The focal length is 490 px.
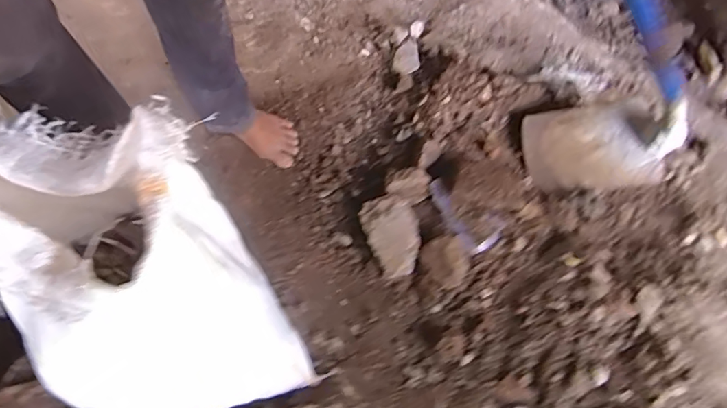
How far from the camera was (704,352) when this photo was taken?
30.01 inches

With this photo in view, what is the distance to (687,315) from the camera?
0.818 metres

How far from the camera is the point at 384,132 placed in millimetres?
1034

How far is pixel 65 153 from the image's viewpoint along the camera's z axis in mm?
467

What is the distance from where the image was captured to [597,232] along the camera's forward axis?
933mm

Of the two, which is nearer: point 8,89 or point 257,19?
point 8,89

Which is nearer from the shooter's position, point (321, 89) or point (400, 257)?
point (400, 257)

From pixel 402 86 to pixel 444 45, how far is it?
0.532ft

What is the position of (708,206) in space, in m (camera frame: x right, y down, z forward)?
(0.646, 0.004, 0.969)

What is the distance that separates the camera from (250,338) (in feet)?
2.254

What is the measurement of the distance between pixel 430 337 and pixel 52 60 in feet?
2.298

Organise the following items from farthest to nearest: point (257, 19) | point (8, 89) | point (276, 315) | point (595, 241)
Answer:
point (257, 19) > point (595, 241) > point (276, 315) > point (8, 89)

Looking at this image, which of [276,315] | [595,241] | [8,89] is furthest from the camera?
[595,241]

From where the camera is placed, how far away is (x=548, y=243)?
90.0 centimetres

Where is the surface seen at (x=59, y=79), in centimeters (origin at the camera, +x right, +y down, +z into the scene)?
(-38.2, -15.6, 59.7)

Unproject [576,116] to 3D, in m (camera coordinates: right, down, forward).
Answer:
(0.418, -0.172, 1.002)

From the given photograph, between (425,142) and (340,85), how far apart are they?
256mm

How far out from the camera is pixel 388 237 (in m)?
0.889

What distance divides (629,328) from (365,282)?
424 millimetres

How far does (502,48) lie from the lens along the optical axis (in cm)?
113.6

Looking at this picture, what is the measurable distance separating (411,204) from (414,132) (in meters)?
0.176

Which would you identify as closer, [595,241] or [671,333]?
[671,333]

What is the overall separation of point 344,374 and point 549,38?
0.862 m
